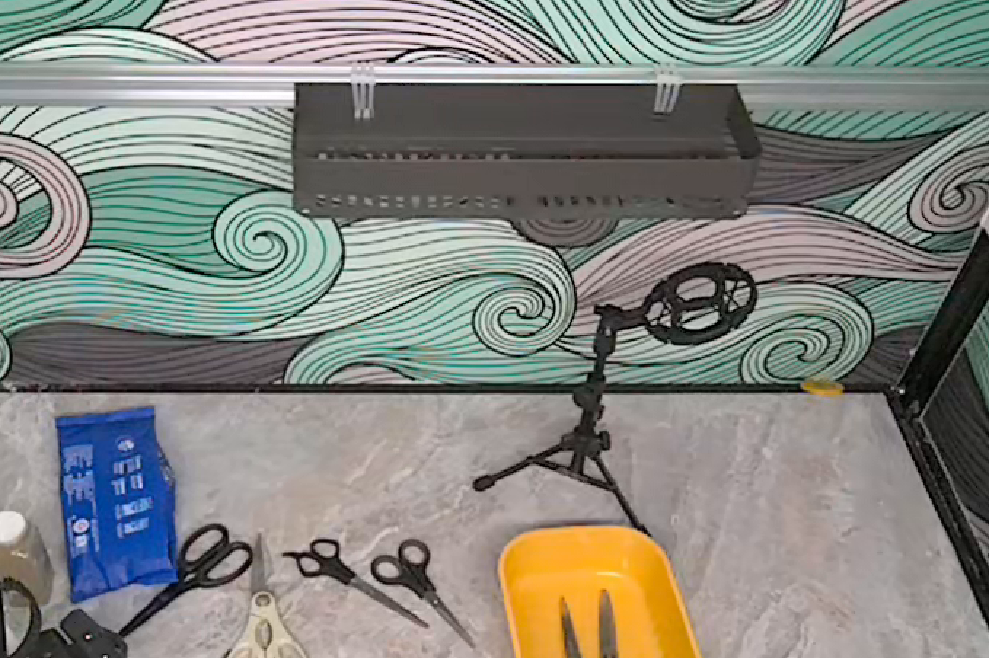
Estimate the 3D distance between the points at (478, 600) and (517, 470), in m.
0.16
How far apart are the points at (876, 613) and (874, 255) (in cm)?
38.9
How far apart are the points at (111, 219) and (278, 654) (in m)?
0.49
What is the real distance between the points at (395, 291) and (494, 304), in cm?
11.8
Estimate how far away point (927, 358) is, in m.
1.22
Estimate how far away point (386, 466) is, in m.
1.17
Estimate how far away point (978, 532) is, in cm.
116.4
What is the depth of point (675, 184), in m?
0.91
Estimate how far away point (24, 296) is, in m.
1.17
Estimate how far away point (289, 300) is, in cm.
118.7
